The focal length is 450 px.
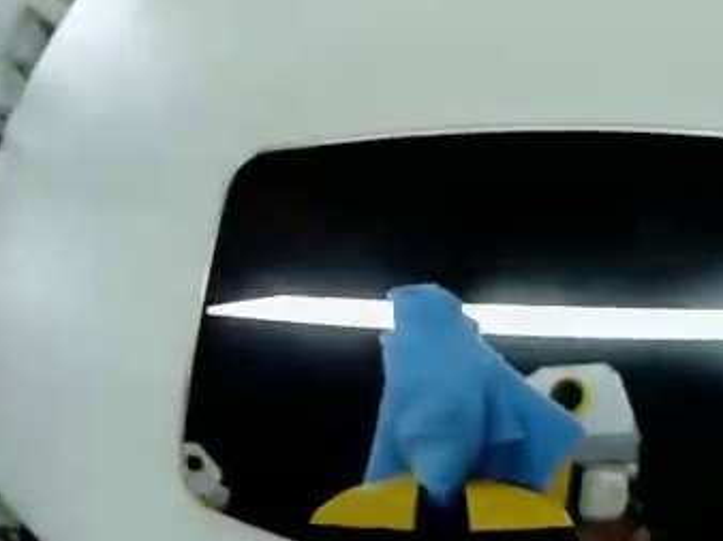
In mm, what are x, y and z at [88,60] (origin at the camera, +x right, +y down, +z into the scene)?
(-305, -225, 389)

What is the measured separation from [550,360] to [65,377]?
0.923ft

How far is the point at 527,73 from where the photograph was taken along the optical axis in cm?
16.1

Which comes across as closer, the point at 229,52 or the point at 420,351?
the point at 420,351

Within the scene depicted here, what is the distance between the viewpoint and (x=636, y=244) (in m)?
0.12

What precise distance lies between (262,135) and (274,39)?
71 millimetres

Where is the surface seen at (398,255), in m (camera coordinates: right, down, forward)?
(0.013, -0.005, 0.158)

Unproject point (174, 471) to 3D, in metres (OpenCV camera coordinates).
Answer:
(-0.090, 0.092, 0.183)

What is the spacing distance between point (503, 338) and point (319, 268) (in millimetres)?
74

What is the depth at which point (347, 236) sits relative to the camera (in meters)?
0.17

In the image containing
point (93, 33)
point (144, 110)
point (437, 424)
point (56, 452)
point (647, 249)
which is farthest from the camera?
point (93, 33)

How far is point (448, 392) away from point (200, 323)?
0.13m

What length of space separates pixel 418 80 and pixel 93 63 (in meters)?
0.39

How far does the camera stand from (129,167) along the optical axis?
10.41 inches

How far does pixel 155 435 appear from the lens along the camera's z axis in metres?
0.19

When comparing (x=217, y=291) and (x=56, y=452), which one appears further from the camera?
(x=56, y=452)

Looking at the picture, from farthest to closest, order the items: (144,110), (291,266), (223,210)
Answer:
(144,110) > (223,210) > (291,266)

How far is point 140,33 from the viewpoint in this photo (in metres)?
0.34

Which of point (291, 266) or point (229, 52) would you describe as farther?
point (229, 52)

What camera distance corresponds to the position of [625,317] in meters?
0.12

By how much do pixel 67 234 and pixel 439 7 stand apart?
0.954 feet

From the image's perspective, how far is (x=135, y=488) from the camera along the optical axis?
0.19 metres

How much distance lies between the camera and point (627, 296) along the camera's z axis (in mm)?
120
